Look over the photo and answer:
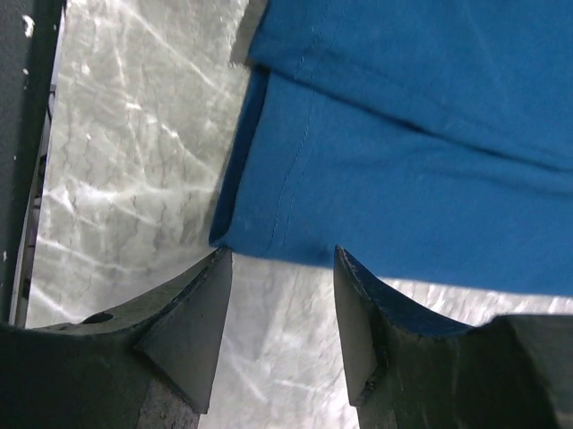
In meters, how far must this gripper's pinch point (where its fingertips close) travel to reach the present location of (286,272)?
0.029

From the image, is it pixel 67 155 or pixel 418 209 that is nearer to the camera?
pixel 67 155

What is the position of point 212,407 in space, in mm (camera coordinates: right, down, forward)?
(-44, 105, 188)

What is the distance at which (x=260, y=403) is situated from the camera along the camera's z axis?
0.656 feet

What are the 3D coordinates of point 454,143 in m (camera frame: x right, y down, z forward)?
(0.080, -0.035, 0.175)

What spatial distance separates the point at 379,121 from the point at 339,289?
0.254 feet

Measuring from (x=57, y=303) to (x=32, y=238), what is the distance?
0.096 feet

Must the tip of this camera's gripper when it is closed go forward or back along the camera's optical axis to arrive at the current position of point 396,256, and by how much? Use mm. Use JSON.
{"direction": "forward", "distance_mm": 40}

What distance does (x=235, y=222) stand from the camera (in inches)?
5.89

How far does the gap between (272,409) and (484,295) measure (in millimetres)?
162

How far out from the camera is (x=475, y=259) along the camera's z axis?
0.715 ft

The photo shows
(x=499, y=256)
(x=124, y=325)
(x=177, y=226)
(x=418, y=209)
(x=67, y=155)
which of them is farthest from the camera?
(x=499, y=256)

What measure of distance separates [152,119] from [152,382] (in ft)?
0.313

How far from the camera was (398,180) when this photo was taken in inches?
6.77

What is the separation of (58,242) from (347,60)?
13.1cm

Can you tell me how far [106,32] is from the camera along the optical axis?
11.7 centimetres

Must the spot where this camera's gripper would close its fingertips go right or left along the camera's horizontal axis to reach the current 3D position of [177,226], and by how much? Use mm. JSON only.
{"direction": "left", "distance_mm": 43}

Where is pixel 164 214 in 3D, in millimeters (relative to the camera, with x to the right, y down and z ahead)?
(-53, 1, 144)

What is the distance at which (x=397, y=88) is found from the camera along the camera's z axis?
0.148 metres

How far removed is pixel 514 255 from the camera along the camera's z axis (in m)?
0.232

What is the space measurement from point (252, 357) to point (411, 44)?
0.552 ft

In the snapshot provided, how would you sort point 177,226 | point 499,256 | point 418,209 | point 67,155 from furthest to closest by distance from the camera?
point 499,256, point 418,209, point 177,226, point 67,155

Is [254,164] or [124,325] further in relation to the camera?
[254,164]

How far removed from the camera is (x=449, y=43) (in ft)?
0.511

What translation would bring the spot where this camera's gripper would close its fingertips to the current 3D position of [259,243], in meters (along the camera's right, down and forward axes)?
(-0.010, -0.005, 0.008)

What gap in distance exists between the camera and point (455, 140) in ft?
0.571

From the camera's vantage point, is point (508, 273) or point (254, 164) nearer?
point (254, 164)
